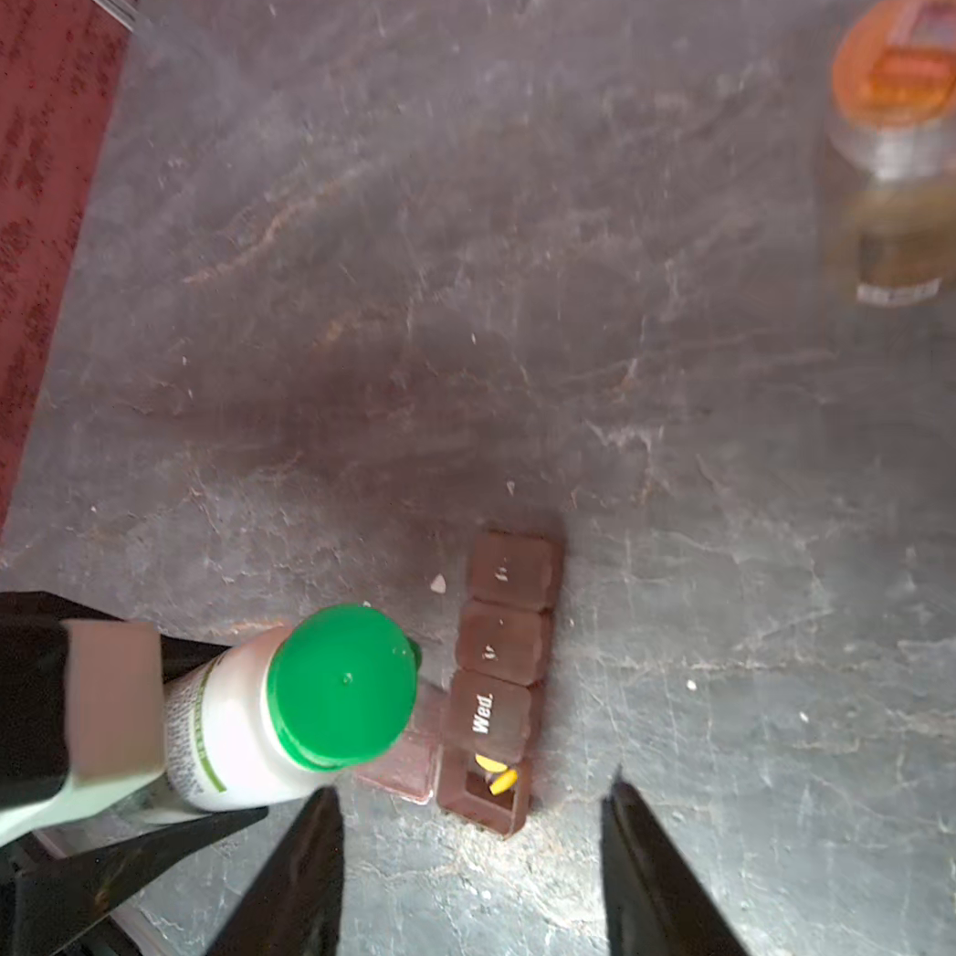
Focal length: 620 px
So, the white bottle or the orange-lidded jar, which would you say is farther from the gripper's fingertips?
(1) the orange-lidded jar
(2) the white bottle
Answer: 1
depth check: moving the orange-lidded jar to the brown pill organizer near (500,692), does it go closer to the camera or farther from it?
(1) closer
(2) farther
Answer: 2
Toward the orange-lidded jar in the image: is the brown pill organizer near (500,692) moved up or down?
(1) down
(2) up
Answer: 2
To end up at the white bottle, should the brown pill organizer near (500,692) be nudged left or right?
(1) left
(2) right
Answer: 1
